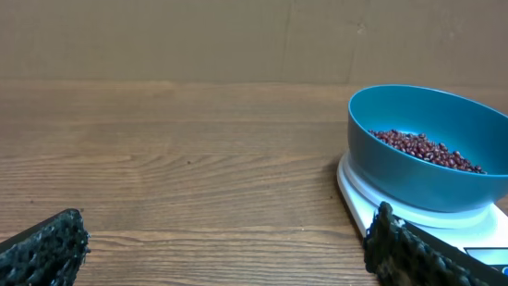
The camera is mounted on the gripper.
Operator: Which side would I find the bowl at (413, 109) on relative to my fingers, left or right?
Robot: Right
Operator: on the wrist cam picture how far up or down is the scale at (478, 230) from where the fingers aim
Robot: 14.6 cm down
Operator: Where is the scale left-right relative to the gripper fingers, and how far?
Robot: 23.3 cm right
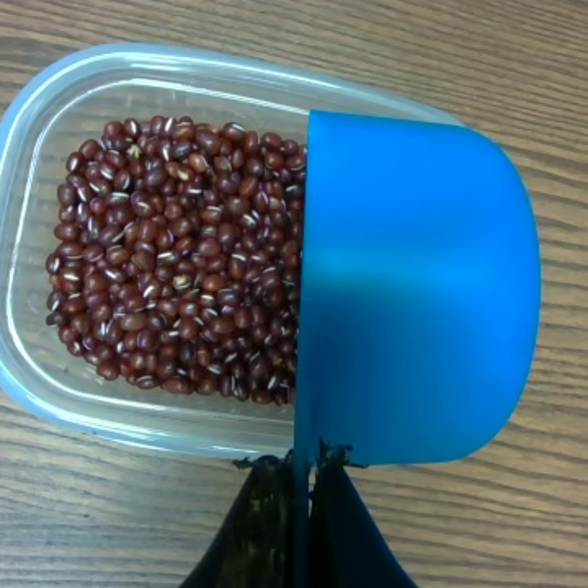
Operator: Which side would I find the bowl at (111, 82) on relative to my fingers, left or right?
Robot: Left
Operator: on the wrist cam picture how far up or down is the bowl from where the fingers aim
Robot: 6.3 cm up
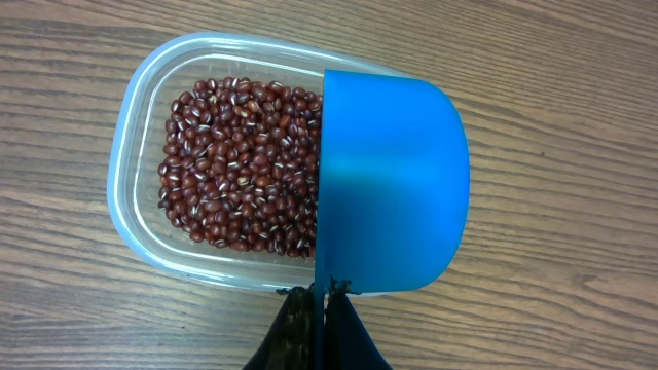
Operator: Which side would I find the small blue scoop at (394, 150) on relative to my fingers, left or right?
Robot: Right
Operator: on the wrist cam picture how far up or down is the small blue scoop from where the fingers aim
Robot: 3.9 cm up
